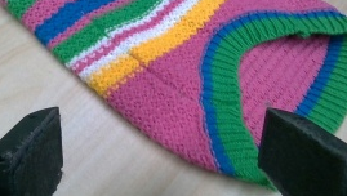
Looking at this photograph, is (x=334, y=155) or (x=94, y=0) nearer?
(x=334, y=155)

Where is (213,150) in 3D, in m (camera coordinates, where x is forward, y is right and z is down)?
(0.143, 0.019, 0.026)

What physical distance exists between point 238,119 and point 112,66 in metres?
0.075

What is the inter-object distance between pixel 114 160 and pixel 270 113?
80 mm

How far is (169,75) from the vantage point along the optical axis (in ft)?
0.530

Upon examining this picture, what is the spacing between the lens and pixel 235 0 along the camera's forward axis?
0.662 ft

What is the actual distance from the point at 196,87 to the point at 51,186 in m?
0.099

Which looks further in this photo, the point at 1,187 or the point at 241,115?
the point at 241,115

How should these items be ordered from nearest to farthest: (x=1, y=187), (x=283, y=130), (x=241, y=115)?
1. (x=1, y=187)
2. (x=283, y=130)
3. (x=241, y=115)

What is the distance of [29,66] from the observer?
0.157 meters

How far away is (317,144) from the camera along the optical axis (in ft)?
0.252

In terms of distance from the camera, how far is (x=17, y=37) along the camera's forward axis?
165mm

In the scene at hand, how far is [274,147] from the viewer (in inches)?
3.67

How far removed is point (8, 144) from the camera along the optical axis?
6.6cm

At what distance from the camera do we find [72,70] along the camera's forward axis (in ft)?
0.526

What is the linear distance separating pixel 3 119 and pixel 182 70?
102 millimetres

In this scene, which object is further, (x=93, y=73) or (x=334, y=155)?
(x=93, y=73)

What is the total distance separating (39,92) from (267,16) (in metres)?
0.154

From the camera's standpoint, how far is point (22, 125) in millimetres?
77

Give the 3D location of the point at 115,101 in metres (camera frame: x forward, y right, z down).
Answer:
(0.149, -0.032, 0.002)

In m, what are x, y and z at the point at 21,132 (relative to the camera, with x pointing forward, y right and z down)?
(0.072, -0.042, 0.009)

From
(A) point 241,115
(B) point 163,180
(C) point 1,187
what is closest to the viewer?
(C) point 1,187

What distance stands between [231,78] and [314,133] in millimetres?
91
